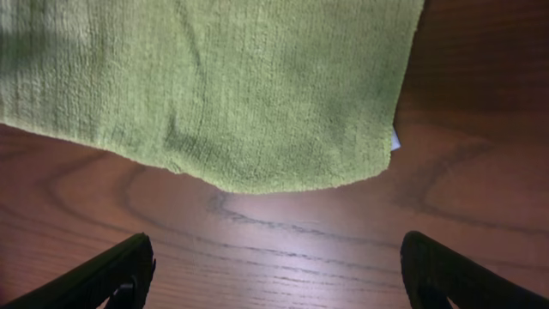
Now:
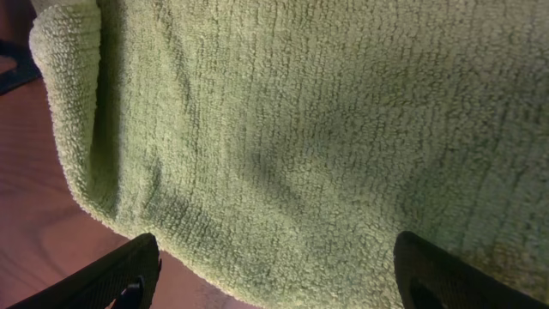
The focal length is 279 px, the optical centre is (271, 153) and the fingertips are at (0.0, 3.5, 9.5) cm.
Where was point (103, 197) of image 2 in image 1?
[129, 143]
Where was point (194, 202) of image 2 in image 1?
[201, 134]
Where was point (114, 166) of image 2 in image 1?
[137, 119]
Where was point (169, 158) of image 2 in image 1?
[182, 106]
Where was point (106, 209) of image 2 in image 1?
[133, 150]
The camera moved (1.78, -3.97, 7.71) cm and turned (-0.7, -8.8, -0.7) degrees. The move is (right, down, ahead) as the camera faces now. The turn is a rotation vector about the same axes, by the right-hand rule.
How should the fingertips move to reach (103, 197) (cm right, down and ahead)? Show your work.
Same point in image 1: (129, 143)
Lens distortion: small
Corrected for the turn = (129, 143) rotated by (0.7, 8.8, 0.7) degrees = (179, 139)
Parallax in x = 179 - 103 = 76 px
Pixels from centre = 179 - 271 = -92 px
Depth = (focal length * move right - pixels from centre * move ahead) / parallax = (279 * 1.78 - (-92) * 7.71) / 76 = (496.62 - (-709.32)) / 76 = 1205.94 / 76 = 15.9 cm
Right of the camera: about -9.7 cm
Down from the camera: about 2.6 cm
Offset = (right, down, depth) - fingertips = (-9.7, 2.6, 15.9) - (0.0, 3.5, 9.5) = (-9.7, -0.9, 6.4) cm
Between the fingers? no
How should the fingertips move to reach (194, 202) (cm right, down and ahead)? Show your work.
Same point in image 1: (201, 134)
Lens distortion: small
Corrected for the turn = (201, 134) rotated by (0.7, 8.8, 0.7) degrees = (245, 131)
Parallax in y = 131 - 202 = -71 px
Pixels from centre = 131 - 153 = -22 px
Depth = (focal length * move down - pixels from centre * move ahead) / parallax = (279 * (-3.97) - (-22) * 7.71) / (-71) = (-1107.63 - (-169.62)) / (-71) = -938.01 / (-71) = 13.2 cm
Right of the camera = (x - centre x) * depth / focal length = (194 - 271) * 13.2 / 279 = -3.6 cm
Down from the camera = (y - centre y) * depth / focal length = (202 - 153) * 13.2 / 279 = 2.3 cm
Offset = (right, down, depth) - fingertips = (-3.6, 2.3, 13.2) - (0.0, 3.5, 9.5) = (-3.6, -1.2, 3.7) cm
Between the fingers? no
